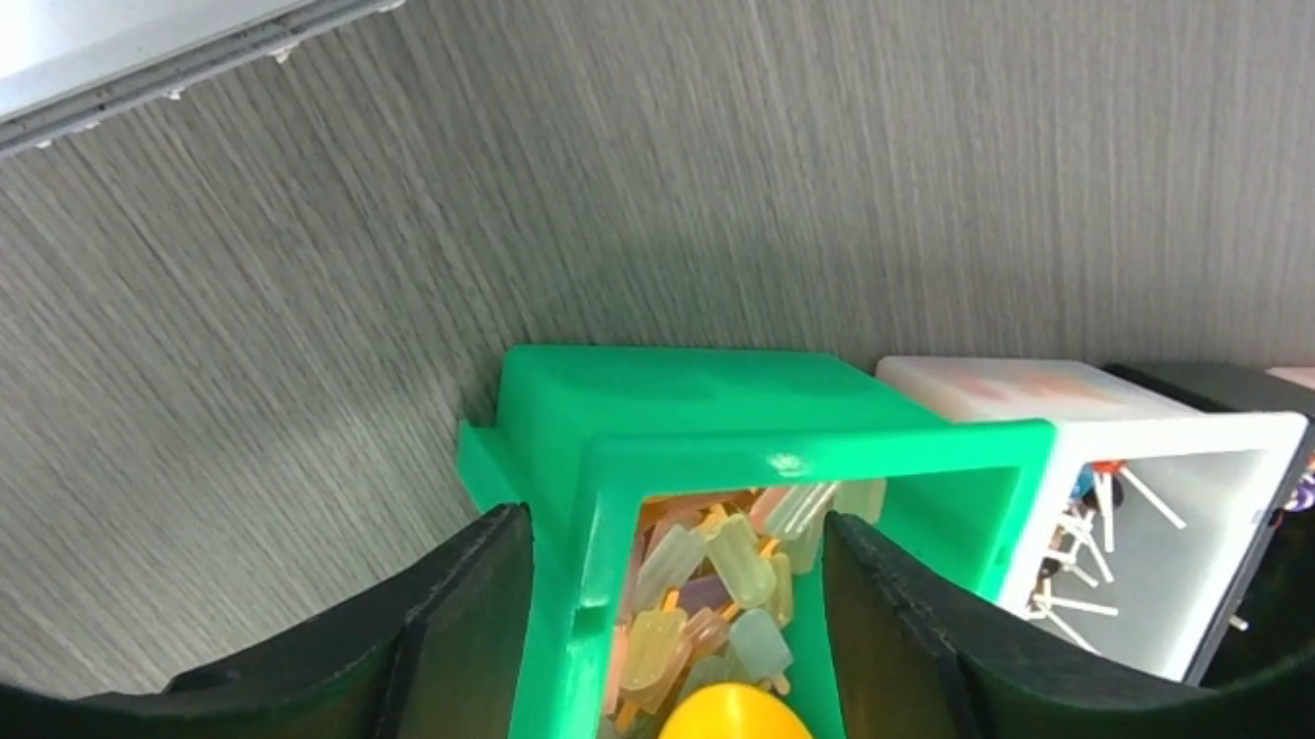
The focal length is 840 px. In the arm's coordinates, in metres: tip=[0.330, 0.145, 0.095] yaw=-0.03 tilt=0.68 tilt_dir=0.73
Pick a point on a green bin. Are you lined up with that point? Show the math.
Green bin: pixel (629, 422)
Going straight down, the gripper lands at: (521, 383)
Error right in the picture: about 0.000 m
Error up in the picture: about 0.013 m, ignoring height (the point only appears below the landing spot because of the viewpoint)
Picture right, in the arm's axes = (cos(yaw), sin(yaw)) = (cos(-0.03), sin(-0.03)) = (1.000, -0.030)
Picture up, in the arm's axes = (-sin(yaw), cos(yaw)) = (0.030, 1.000)
Move = error right * picture right + error up * picture up = 0.000 * (1.000, -0.030) + 0.013 * (0.030, 1.000) = (0.000, 0.013) m
Target = tip + move = (0.330, 0.145) + (0.000, 0.013) = (0.330, 0.158) m
Distance to move = sqrt(0.000^2 + 0.013^2) = 0.013 m
Lined up (within 0.02 m)? 0.013 < 0.02, so yes
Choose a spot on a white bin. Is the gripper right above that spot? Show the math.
White bin: pixel (983, 389)
Going straight down, the gripper lands at: (521, 383)
Error right in the picture: about 0.125 m
Error up in the picture: about -0.014 m
Picture right, in the arm's axes = (cos(yaw), sin(yaw)) = (cos(-0.03), sin(-0.03)) = (1.000, -0.030)
Picture up, in the arm's axes = (-sin(yaw), cos(yaw)) = (0.030, 1.000)
Move = error right * picture right + error up * picture up = 0.125 * (1.000, -0.030) + (-0.014) * (0.030, 1.000) = (0.125, -0.018) m
Target = tip + move = (0.330, 0.145) + (0.125, -0.018) = (0.455, 0.127) m
Distance to move = sqrt(0.125^2 + (-0.018)^2) = 0.126 m
Lined up (within 0.02 m)? 0.126 >= 0.02, so no
